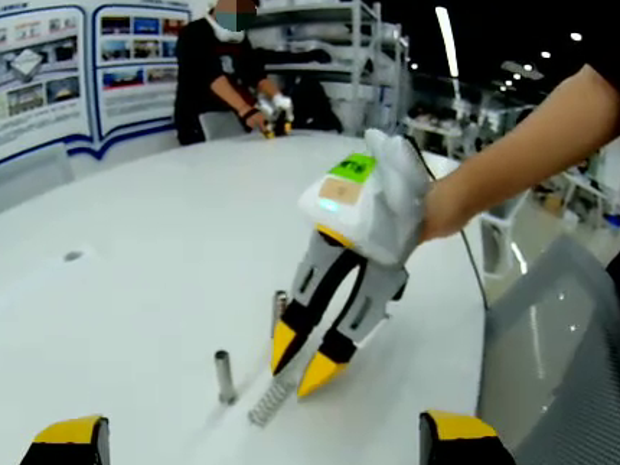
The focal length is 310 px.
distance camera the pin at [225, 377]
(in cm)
20.7 centimetres
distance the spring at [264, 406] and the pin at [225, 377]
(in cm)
4.4 centimetres
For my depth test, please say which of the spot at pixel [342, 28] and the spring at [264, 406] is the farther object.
the spot at pixel [342, 28]
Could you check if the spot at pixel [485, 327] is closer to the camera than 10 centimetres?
nope
